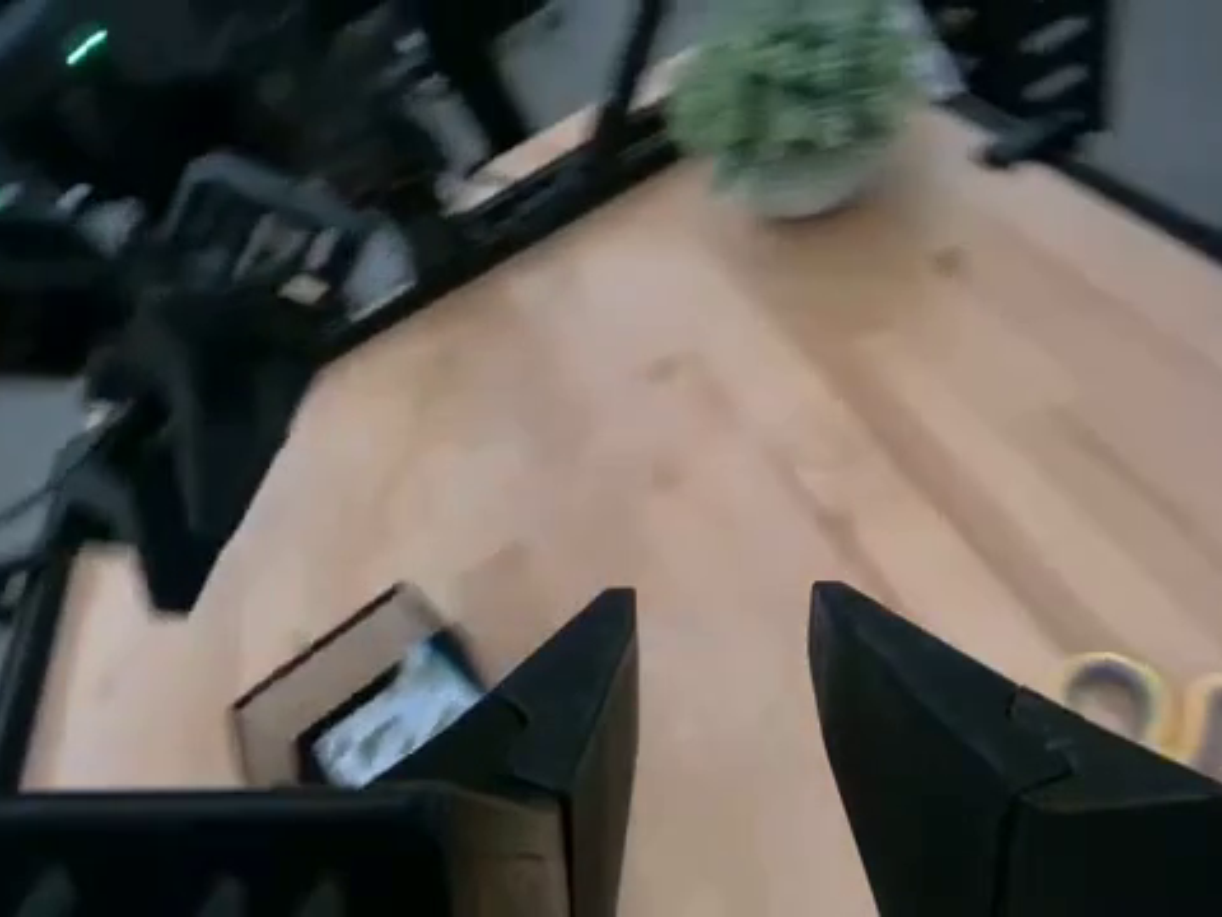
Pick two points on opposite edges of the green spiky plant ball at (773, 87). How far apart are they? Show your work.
True span ≈ 14.2 cm
Edges: (668, 114), (910, 53)
Span in the image = √((910 − 668)² + (114 − 53)²) = 250 px
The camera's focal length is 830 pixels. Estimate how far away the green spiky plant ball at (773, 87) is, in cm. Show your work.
Depth = focal length × true span / span in the image = 830 × 14.2 / 250 = 47.1 cm
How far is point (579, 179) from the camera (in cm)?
64.3
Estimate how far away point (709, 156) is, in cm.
49.7
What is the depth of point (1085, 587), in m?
0.327
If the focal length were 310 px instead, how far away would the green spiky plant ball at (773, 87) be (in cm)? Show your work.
Depth = focal length × true span / span in the image = 310 × 14.2 / 250 = 17.6 cm
